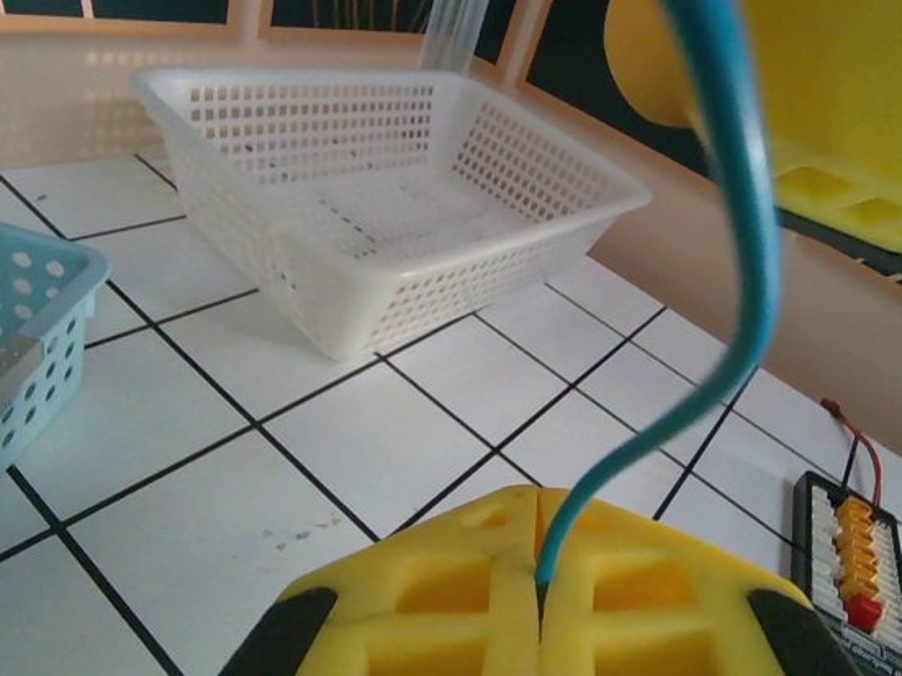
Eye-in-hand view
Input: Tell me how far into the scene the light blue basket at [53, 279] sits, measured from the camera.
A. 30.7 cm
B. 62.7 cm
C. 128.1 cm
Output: A
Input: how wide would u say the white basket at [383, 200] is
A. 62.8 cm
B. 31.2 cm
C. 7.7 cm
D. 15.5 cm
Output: B
